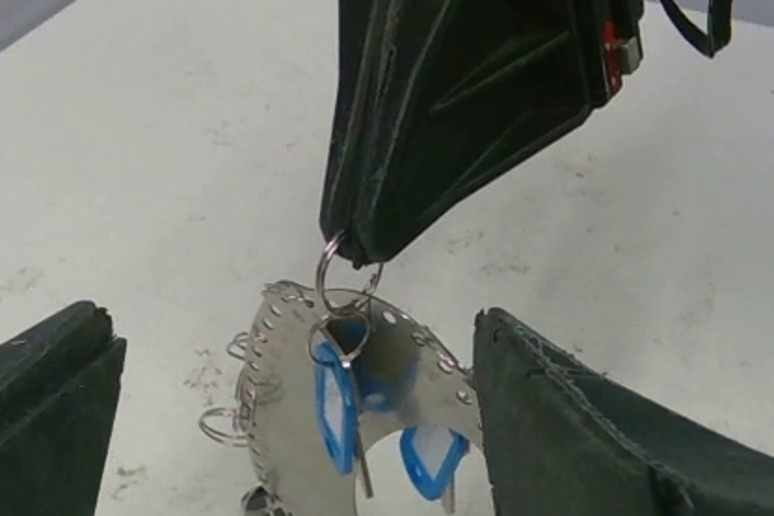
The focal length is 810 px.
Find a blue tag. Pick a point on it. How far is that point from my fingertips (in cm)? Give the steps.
Where the fingertips would meet: at (289, 321), depth ~ 14.9 cm
Blue tag: at (434, 448), depth ~ 20.4 cm
Forward = object depth - fingertip depth = 20.4 - 14.9 = 5.5 cm
Right of the fingertips ~ 3.5 cm
Down from the fingertips ~ 3.8 cm
Straight-line distance = sqrt(forward**2 + right**2 + down**2) = sqrt(5.5**2 + 3.5**2 + 3.8**2) = 7.5 cm
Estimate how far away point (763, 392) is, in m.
0.421
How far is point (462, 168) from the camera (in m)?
0.201
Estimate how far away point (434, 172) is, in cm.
19.4
